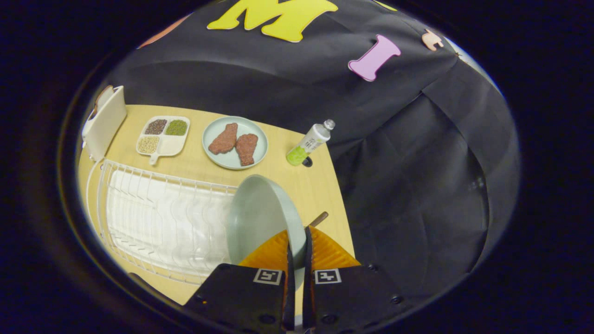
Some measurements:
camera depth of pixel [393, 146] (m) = 0.707
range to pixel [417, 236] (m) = 0.520
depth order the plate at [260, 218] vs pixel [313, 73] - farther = pixel [313, 73]
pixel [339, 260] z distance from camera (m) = 0.081
